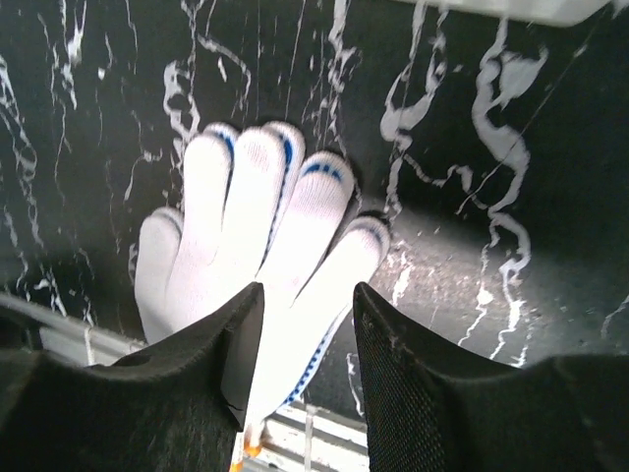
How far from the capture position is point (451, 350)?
3.19 inches

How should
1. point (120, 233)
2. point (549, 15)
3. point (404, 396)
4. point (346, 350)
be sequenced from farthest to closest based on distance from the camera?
point (120, 233)
point (346, 350)
point (549, 15)
point (404, 396)

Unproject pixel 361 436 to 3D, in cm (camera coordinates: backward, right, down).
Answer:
(-24.2, 2.9, 12.4)

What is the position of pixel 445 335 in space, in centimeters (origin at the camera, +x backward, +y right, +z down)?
(-19.9, 6.7, 4.9)

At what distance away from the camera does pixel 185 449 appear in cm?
6.4

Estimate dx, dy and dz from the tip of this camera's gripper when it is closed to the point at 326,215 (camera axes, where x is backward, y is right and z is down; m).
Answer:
(-0.042, 0.008, -0.032)

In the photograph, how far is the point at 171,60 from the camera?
0.707 feet

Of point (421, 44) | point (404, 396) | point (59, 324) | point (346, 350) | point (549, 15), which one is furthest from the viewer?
point (59, 324)

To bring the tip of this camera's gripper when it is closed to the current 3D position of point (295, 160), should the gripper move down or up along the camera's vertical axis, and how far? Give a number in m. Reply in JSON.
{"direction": "up", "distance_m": 0.060}

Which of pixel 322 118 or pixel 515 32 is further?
pixel 322 118

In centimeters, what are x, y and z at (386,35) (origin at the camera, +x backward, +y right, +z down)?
(-16.8, 3.1, -9.0)

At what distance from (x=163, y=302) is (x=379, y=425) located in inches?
7.50

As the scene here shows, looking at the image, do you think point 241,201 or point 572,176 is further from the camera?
point 241,201

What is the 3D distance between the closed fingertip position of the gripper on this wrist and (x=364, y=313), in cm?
3.5

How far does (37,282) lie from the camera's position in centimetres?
33.5

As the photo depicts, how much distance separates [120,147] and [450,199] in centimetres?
20.7

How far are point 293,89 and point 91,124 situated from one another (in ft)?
0.50

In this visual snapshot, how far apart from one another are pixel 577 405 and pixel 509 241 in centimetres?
15.8

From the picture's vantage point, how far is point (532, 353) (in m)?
0.18

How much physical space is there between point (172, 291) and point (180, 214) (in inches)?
1.90

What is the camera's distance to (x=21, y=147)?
0.953 ft

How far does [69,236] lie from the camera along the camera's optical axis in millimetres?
299

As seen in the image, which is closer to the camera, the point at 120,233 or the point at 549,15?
the point at 549,15

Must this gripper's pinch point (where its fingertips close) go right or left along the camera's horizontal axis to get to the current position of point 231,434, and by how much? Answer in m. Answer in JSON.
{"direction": "left", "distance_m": 0.017}

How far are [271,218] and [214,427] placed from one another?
5.46 inches

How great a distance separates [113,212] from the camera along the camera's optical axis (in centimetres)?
27.1

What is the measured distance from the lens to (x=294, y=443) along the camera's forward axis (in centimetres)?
26.8
